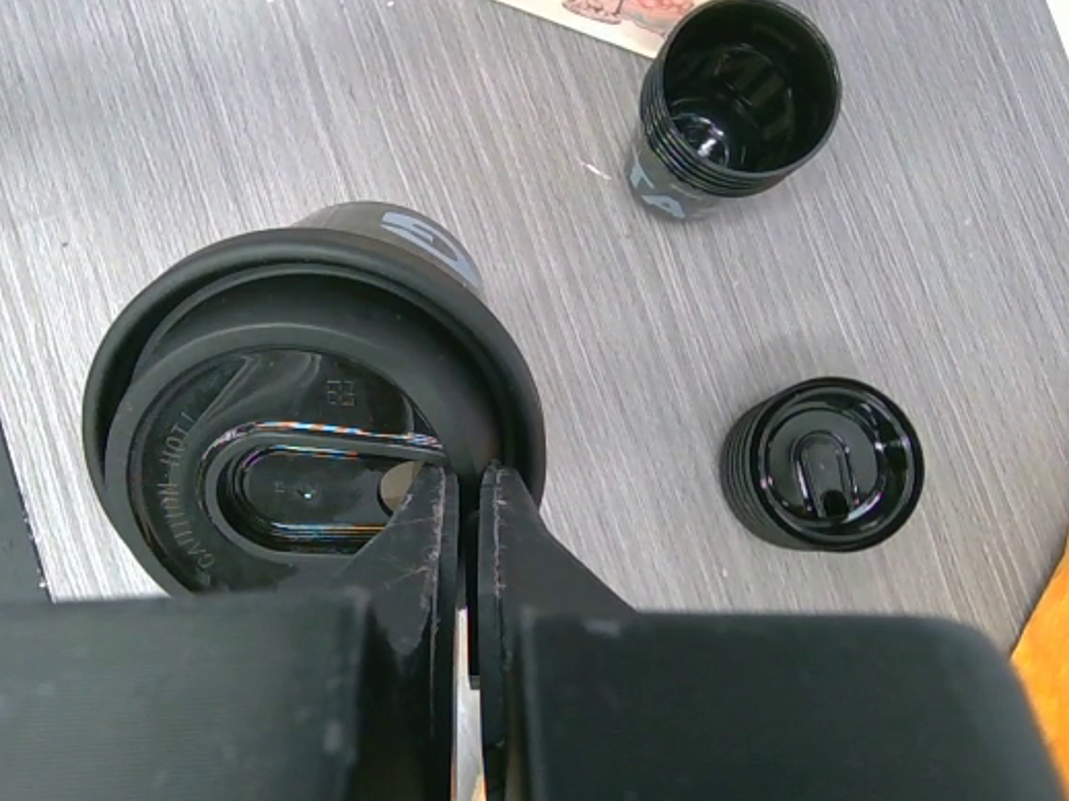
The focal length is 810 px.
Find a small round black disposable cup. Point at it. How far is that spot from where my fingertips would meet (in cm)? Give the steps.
Where the fingertips would meet: pixel (476, 483), depth: about 14.9 cm
Small round black disposable cup: pixel (742, 83), depth: about 43.1 cm
Ahead = object depth - fingertip depth = 43.1 - 14.9 = 28.2 cm
Right of the fingertips: about 13.8 cm
Down from the fingertips: about -18.1 cm
Straight-line distance = sqrt(ahead^2 + right^2 + down^2) = sqrt(28.2^2 + 13.8^2 + (-18.1)^2) = 36.2 cm
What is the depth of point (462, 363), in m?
0.141
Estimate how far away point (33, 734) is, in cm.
3.1
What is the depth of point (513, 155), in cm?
49.1
